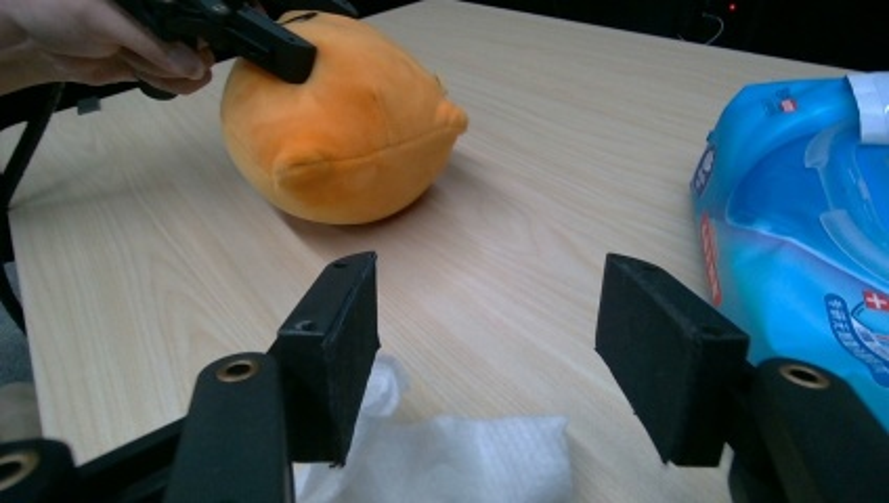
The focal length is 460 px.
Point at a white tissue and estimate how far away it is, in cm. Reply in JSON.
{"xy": [437, 460], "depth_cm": 16.1}
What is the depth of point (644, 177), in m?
0.298
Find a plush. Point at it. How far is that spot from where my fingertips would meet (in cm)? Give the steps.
Where the fingertips would meet: pixel (480, 278), depth ~ 11.2 cm
Plush: pixel (340, 141), depth ~ 22.6 cm
Forward = object depth - fingertip depth = 22.6 - 11.2 = 11.4 cm
Right of the fingertips ~ -6.0 cm
Down from the fingertips ~ -6.1 cm
Total distance = sqrt(forward**2 + right**2 + down**2) = sqrt(11.4**2 + (-6.0)**2 + (-6.1)**2) = 14.3 cm
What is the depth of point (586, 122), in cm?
36.3
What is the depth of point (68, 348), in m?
0.231
